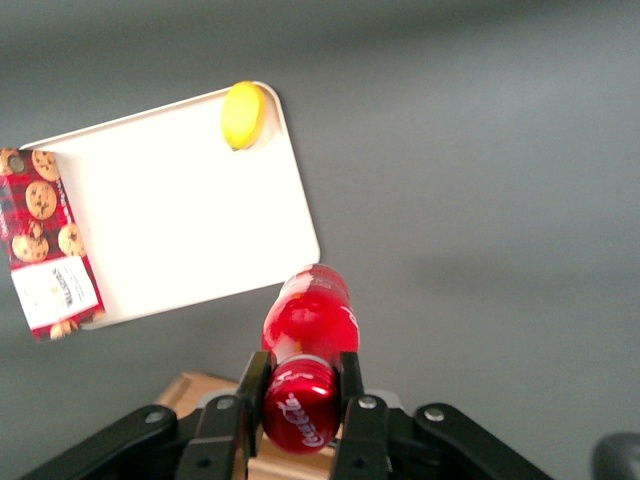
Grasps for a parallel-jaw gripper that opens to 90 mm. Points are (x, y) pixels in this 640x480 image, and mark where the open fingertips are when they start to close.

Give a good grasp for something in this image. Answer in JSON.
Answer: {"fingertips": [[219, 115], [274, 123]]}

